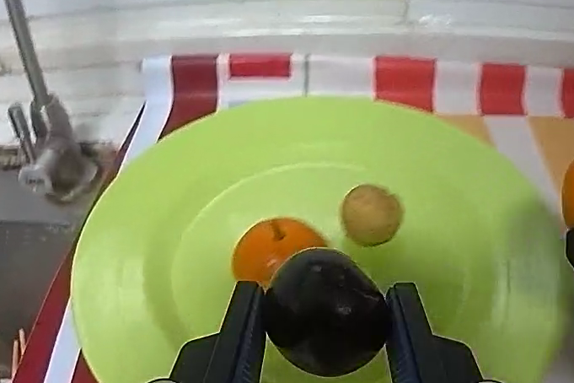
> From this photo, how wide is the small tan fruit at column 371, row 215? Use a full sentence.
The small tan fruit at column 371, row 215 measures 29 mm across.
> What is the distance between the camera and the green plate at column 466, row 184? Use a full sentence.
The camera depth at the green plate at column 466, row 184 is 261 mm.
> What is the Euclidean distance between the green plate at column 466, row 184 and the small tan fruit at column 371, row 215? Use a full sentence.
The green plate at column 466, row 184 and the small tan fruit at column 371, row 215 sit about 63 mm from each other.
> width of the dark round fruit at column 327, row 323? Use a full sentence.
Side to side, the width of the dark round fruit at column 327, row 323 is about 30 mm.
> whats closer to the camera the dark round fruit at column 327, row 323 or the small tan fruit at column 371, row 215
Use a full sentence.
Of the dark round fruit at column 327, row 323 and the small tan fruit at column 371, row 215, the one in front from the camera's view is the dark round fruit.
